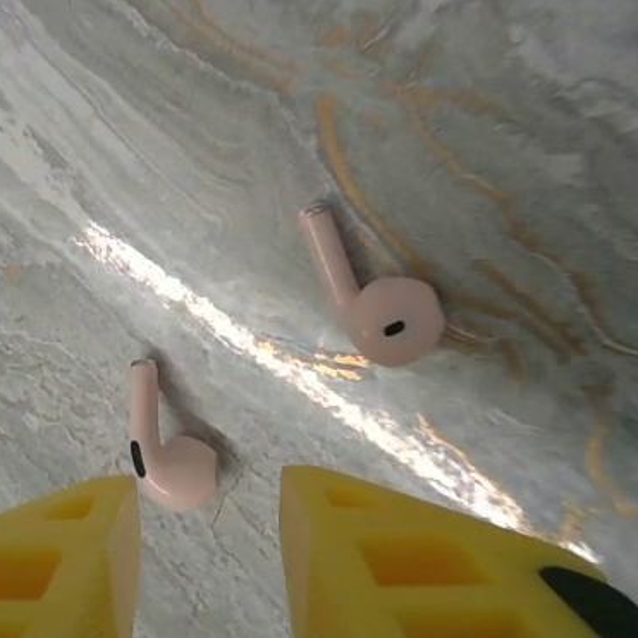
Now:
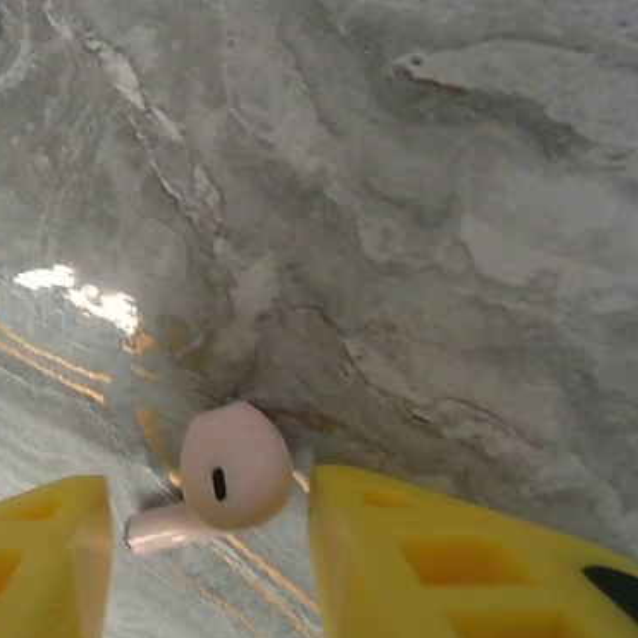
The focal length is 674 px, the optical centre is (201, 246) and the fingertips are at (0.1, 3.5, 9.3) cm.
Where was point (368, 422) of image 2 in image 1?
[516, 103]
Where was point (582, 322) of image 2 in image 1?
out of view
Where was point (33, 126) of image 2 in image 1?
out of view
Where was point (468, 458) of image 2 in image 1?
[600, 136]
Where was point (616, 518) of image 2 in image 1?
out of view
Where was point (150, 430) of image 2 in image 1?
[325, 119]
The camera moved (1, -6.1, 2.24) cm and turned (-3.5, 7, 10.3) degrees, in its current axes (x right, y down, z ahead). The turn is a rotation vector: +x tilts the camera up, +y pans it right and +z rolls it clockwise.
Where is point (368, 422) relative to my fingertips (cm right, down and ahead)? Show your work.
In image 1: (516, 103)
Lens distortion: small
Without the rotation = (516, 103) rotated by (3.5, -7, -10.3) degrees = (393, 21)
Shift in y = 21 − 422 = -401 px
Pixels from centre = 21 − 246 = -225 px
Depth = (focal length × move down − pixels from centre × move ahead) ÷ shift = (674 × (-6.1) − (-225) × 2.24) ÷ (-401) = (-4111.4 − (-504)) ÷ (-401) = -3607.4 ÷ (-401) = 9.0 cm
Right of the camera = (x − centre x) × depth ÷ focal length = (368 − 201) × 9.0 ÷ 674 = 2.2 cm
Down from the camera = (y − centre y) × depth ÷ focal length = (422 − 246) × 9.0 ÷ 674 = 2.4 cm
From the fingertips = (right, down, depth) − fingertips = (2.2, 2.4, 9.0) − (0.1, 3.5, 9.3) = (2.1, -1.1, -0.3) cm
Between the fingers? maybe
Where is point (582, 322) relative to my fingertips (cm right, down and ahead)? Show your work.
In image 1: out of view, so can't triangulate
Depth by eye ≈ 7.8 cm
Right of the camera = (x − centre x) × depth ÷ focal length = (582 − 201) × 7.8 ÷ 674 = 4.4 cm
Down from the camera = (y − centre y) × depth ÷ focal length = (322 − 246) × 7.8 ÷ 674 = 0.9 cm
From the fingertips = (right, down, depth) − fingertips = (4.4, 0.9, 7.8) − (0.1, 3.5, 9.3) = (4.3, -2.6, -1.5) cm
Between the fingers? no
